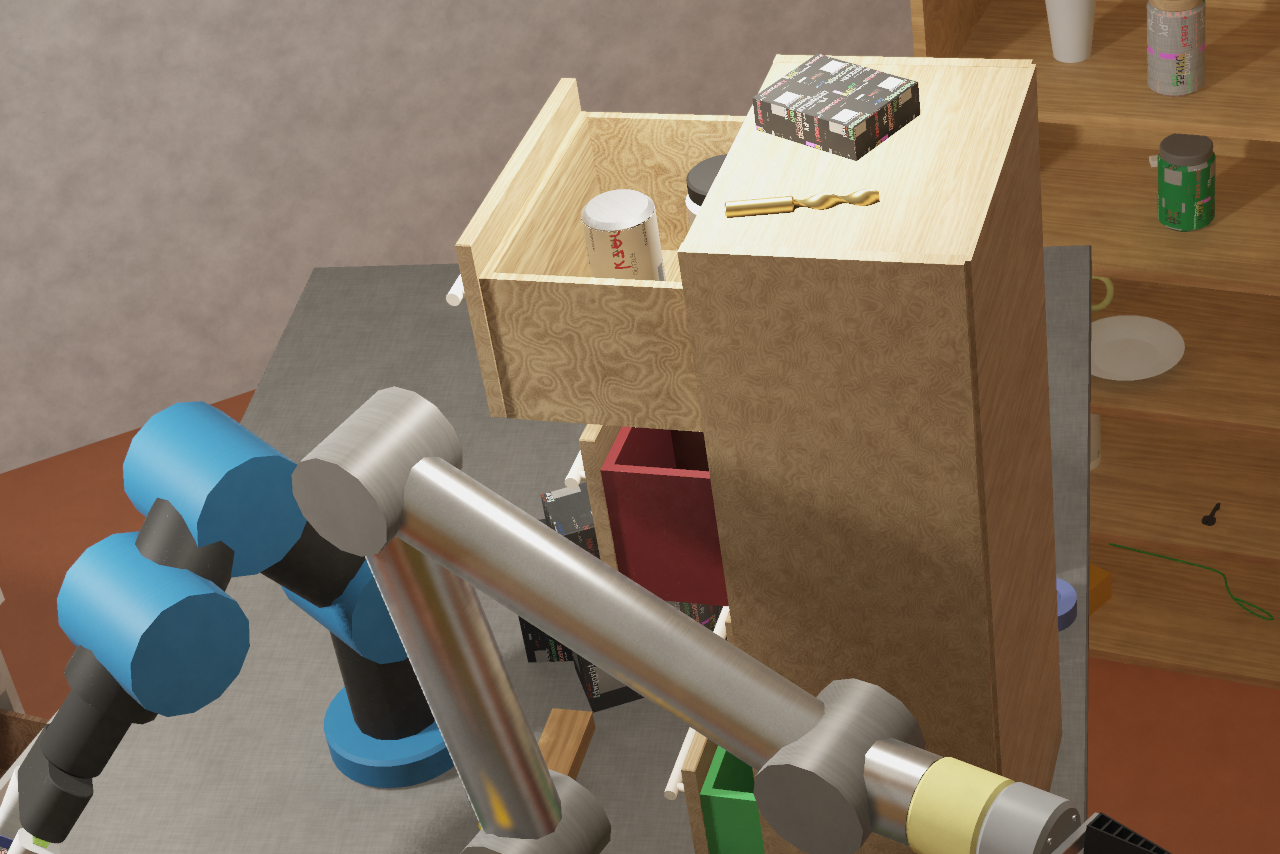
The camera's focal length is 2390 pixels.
range to point (368, 754) = 2.16 meters.
est. distance the box located at (837, 106) to point (523, 283) = 0.25 meters.
point (338, 749) to point (353, 699) dist = 0.05 meters.
